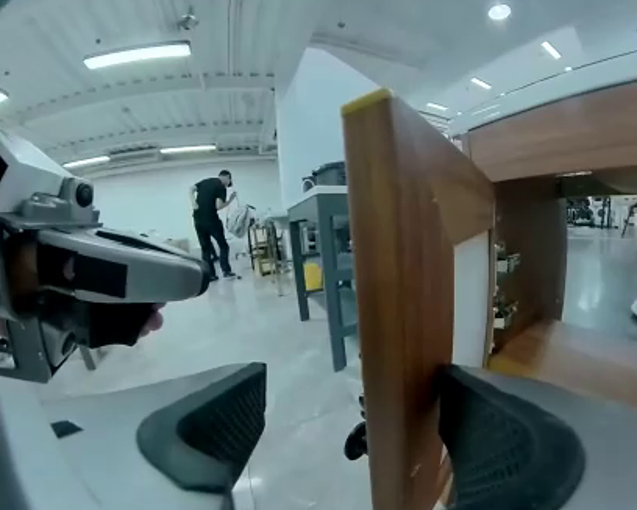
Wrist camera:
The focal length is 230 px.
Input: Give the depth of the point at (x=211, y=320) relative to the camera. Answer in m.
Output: 1.81 m
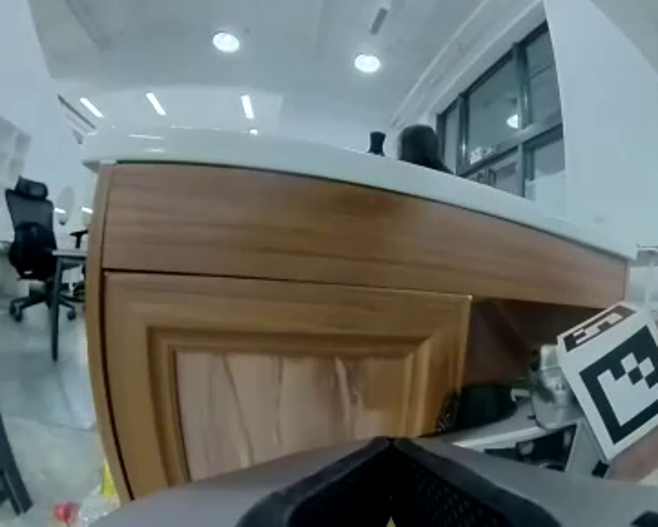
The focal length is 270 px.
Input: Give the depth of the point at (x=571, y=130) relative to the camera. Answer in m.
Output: 2.06 m
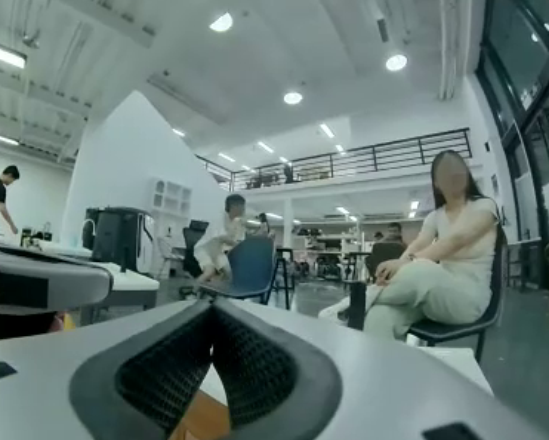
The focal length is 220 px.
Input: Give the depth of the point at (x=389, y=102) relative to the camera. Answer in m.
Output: 5.31 m
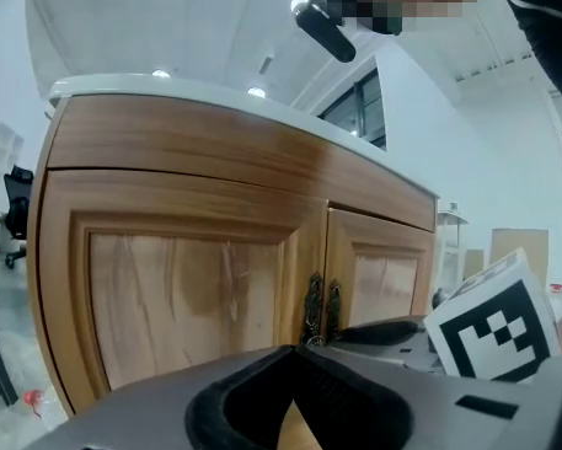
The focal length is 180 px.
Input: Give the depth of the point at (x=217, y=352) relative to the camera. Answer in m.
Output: 0.15 m
